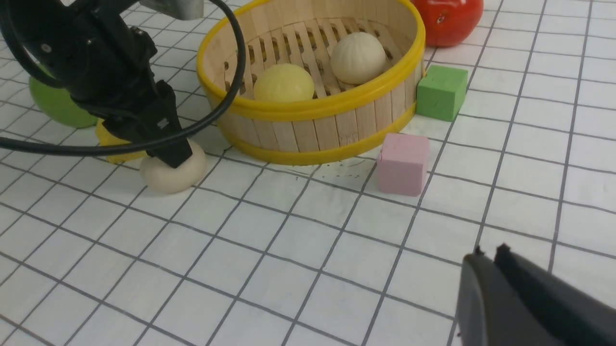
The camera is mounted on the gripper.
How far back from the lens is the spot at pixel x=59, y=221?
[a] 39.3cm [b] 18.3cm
a
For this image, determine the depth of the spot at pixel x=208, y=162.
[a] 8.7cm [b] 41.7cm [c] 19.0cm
b
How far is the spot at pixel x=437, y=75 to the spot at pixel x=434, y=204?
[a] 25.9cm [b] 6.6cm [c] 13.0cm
c
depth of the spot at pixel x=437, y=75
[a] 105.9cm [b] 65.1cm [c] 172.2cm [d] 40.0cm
d
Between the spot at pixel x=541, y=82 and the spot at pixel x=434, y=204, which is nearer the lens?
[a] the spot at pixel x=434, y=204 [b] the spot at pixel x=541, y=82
a
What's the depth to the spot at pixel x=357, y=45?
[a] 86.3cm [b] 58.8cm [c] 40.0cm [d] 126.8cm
c
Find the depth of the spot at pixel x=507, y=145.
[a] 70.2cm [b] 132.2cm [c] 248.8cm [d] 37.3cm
d
